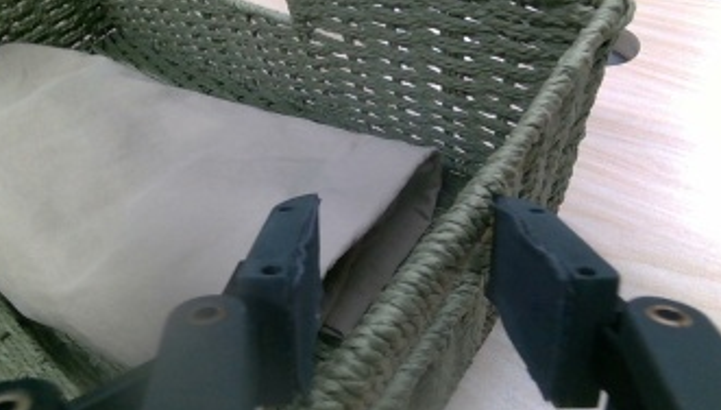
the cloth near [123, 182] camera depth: 24 cm
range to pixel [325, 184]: 20 cm
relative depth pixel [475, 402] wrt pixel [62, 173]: -6 cm
